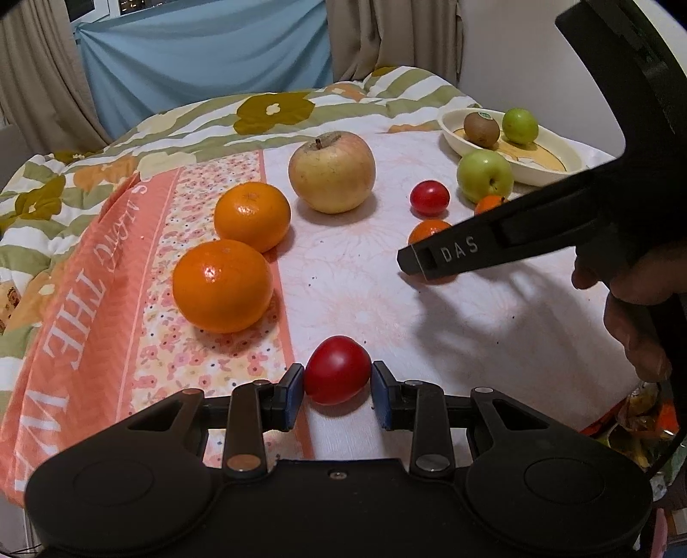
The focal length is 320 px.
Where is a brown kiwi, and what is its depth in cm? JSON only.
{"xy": [483, 130], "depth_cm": 32.6}
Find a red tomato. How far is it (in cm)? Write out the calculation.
Position in the image: (337, 371)
Opposite edges: (310, 397), (361, 346)
Apparent size = √((361 - 310)² + (397 - 346)²) = 72 px
Physical size ≈ 3.4 cm
Depth = focal length × physical size / apparent size = 320 × 3.4 / 72 = 15.1 cm
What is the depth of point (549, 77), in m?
0.762
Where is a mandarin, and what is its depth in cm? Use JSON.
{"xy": [223, 287], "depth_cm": 16.6}
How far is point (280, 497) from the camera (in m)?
0.052
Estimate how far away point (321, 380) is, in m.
0.142
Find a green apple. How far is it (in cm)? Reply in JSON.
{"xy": [485, 173], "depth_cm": 24.1}
